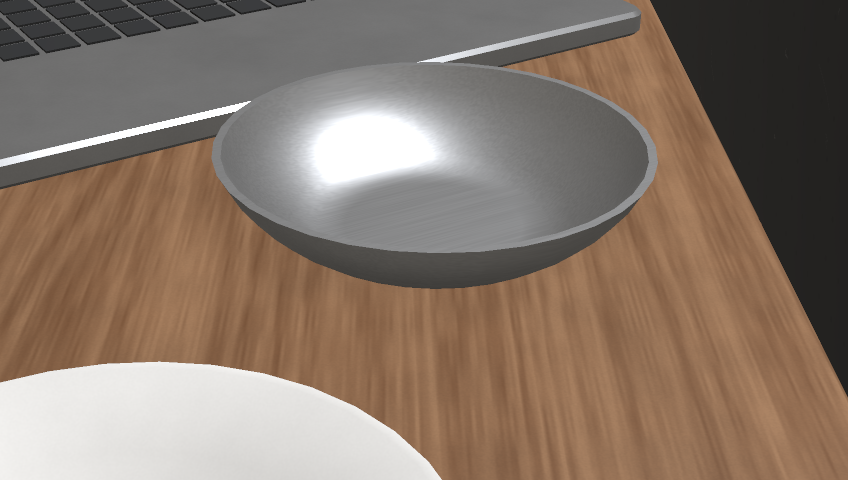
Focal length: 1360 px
Question: Compute the depth of point (561, 24) in camera coordinates. Give it in cm. Round it.
Answer: 64

Question: How far do you reckon point (214, 125) is from the bowl at (434, 170)? Give it in cm. Round it.
Answer: 10

Question: how far is it point (399, 211) to point (561, 24)
Give it in cm. Round it.
Answer: 19

Question: Is the bowl at (434, 170) in excess of 30 cm from the lens?
Answer: Yes

Question: Quick one: depth of point (843, 455)? Give it in cm. Round it.
Answer: 37

Question: What is the depth separation between point (274, 99) and point (101, 65), the farther of the two? Give it in cm. Round it.
Answer: 8

